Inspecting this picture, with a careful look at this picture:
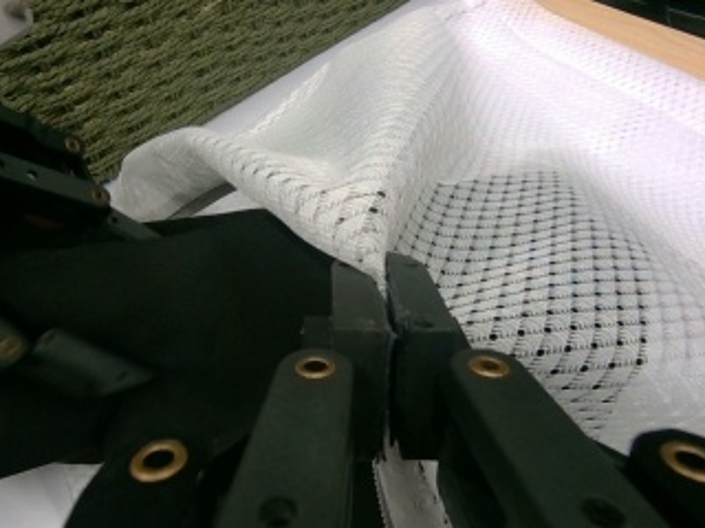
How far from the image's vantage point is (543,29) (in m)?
0.362

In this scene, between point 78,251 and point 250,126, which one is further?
point 250,126

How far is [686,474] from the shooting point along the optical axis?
5.9 cm

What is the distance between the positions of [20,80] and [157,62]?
7.4 centimetres

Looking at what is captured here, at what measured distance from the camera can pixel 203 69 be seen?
0.304 m

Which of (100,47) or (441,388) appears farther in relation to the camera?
(100,47)

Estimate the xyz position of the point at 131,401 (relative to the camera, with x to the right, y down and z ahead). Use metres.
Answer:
(-0.081, 0.050, 0.171)

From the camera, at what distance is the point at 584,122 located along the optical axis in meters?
0.306

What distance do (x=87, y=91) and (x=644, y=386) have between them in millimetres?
298

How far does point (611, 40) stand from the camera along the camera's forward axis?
0.354 m

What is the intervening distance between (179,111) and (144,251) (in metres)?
0.164

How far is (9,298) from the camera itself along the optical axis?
158 millimetres

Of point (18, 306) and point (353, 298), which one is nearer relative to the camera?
point (353, 298)

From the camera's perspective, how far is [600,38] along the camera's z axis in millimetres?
351

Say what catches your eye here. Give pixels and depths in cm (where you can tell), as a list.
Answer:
- mesh bag (571, 199)
- black garment (175, 298): 17.2 cm

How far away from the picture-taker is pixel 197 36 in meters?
0.287

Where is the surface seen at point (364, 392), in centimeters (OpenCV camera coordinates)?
(0.2, 2.2, 8.4)

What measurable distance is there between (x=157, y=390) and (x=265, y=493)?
13.4 centimetres
